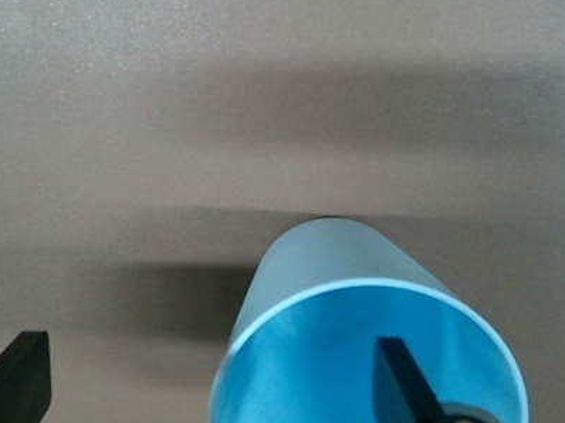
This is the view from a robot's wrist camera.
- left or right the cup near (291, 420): right
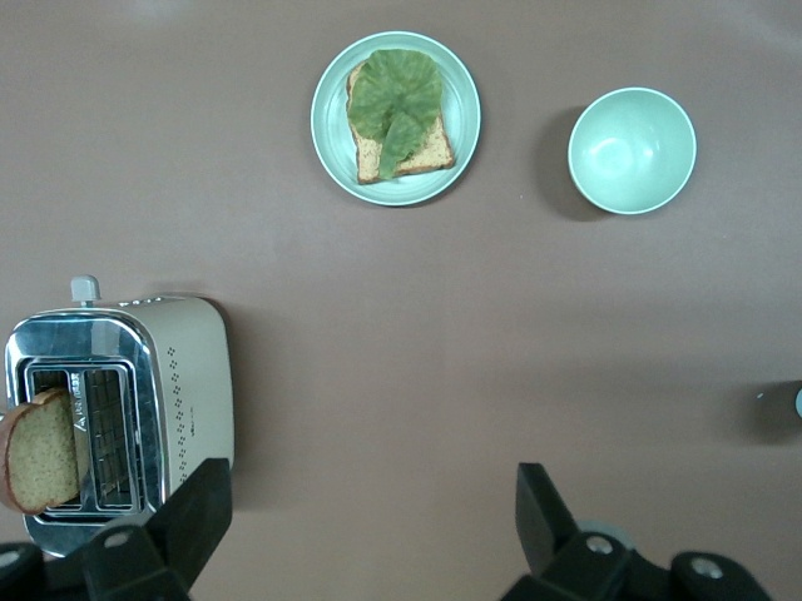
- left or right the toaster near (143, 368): left
